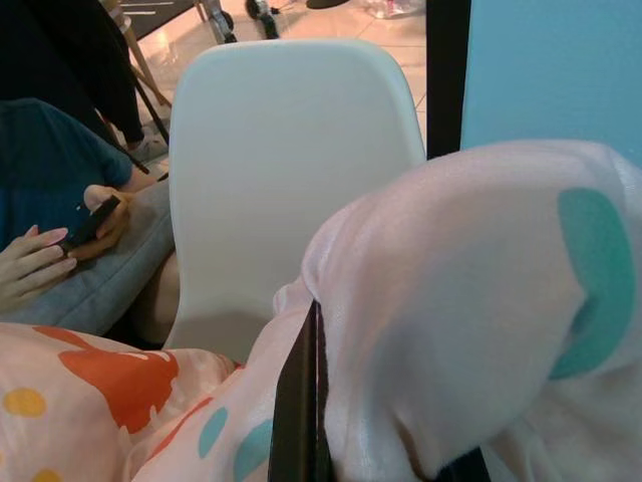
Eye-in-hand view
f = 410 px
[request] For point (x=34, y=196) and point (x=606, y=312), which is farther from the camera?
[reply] point (x=34, y=196)
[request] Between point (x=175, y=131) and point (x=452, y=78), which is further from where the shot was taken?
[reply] point (x=175, y=131)
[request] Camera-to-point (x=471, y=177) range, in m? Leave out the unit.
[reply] 0.066
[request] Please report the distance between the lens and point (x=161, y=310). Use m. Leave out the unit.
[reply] 0.607
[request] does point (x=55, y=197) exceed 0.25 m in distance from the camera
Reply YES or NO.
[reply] YES
